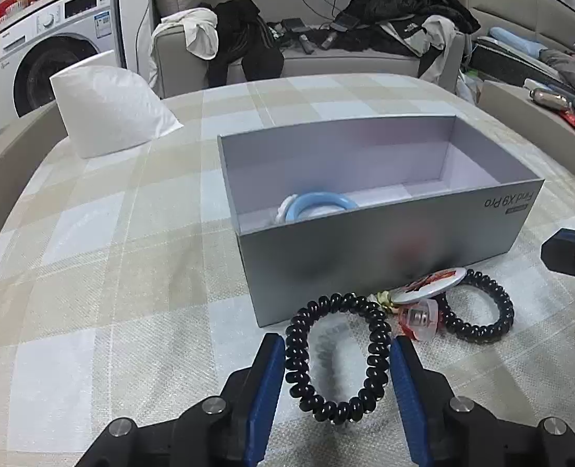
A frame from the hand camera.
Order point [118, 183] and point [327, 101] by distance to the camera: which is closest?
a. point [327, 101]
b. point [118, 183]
b.
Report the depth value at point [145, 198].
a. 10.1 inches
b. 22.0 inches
a.
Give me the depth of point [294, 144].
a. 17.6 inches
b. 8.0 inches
b.
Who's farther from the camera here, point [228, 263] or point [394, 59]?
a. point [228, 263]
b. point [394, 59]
b.
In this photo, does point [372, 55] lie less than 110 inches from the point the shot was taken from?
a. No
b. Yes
b.
